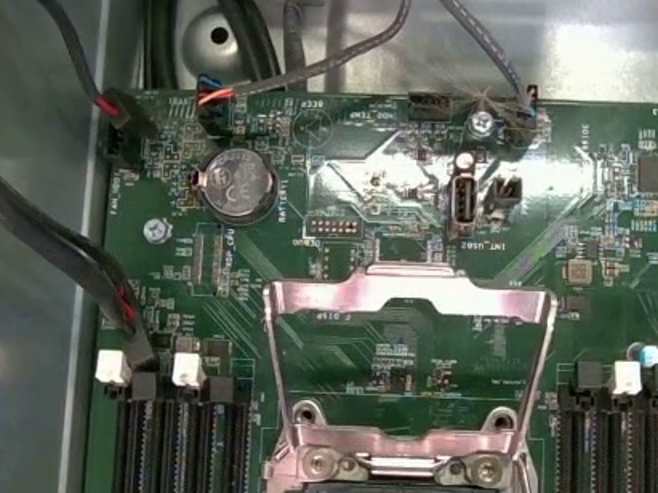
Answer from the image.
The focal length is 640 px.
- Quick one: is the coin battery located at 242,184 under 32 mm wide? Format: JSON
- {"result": true}
